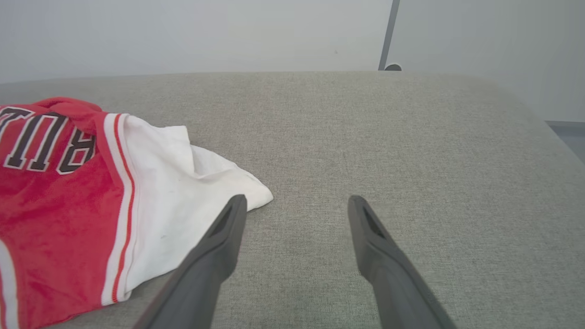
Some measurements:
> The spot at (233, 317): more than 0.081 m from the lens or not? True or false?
True.
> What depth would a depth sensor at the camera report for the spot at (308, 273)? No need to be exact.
Roughly 0.19 m.
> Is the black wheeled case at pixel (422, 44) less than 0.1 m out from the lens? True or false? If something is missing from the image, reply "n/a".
n/a
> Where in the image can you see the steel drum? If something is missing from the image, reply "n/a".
n/a
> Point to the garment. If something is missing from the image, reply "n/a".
(38, 179)
